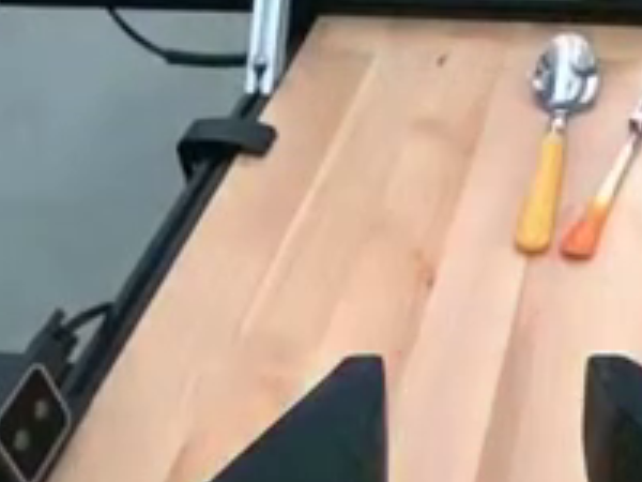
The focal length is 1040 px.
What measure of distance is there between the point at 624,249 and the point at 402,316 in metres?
0.127

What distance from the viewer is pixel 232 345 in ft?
1.788

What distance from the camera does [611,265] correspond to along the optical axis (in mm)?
545

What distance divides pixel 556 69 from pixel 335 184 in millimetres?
167

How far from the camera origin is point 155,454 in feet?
1.634

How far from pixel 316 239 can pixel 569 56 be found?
219 mm

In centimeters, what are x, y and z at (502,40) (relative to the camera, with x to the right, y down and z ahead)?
(13.0, -14.3, 72.8)

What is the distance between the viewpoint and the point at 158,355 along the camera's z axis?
1.796ft

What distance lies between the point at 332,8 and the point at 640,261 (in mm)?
346

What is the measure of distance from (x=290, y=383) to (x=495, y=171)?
0.194 metres

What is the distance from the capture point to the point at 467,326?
0.529 meters

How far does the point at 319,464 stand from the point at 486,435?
0.410 m

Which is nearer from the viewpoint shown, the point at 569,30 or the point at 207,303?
the point at 207,303

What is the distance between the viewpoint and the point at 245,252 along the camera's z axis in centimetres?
59.9

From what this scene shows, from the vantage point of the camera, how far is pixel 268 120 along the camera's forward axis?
69.8cm

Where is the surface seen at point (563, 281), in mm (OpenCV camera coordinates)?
(129, 21, 542)

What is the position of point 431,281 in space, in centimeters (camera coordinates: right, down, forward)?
(6.1, 2.1, 55.7)

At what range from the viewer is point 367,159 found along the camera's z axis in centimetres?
64.8

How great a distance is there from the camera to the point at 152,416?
1.698 ft
